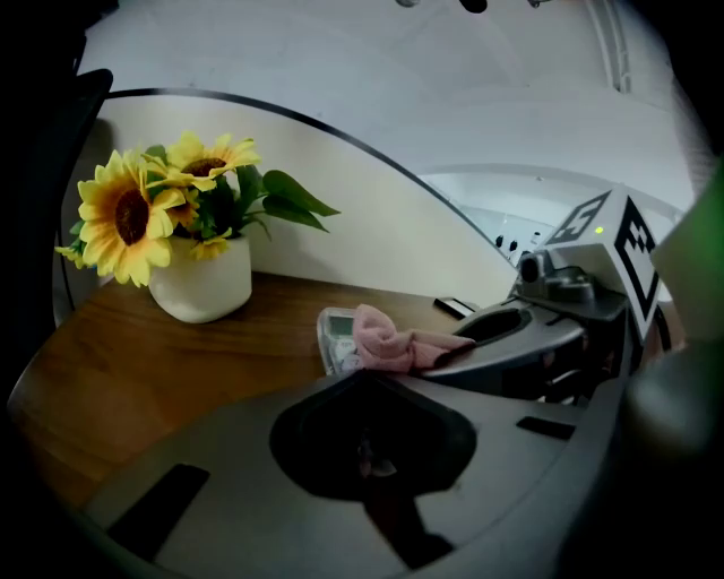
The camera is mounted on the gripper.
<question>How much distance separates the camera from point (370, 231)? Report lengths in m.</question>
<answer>The camera is 0.338 m from point (370, 231).</answer>
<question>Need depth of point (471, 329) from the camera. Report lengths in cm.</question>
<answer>Maybe 12.4 cm.</answer>
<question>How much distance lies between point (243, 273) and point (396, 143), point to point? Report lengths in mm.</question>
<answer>Around 3887 mm, point to point.</answer>
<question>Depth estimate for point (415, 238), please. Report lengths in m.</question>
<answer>Estimated at 0.398 m.</answer>
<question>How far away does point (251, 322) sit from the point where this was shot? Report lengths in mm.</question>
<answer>Approximately 161 mm.</answer>
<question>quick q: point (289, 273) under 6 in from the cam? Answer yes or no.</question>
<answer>No.</answer>
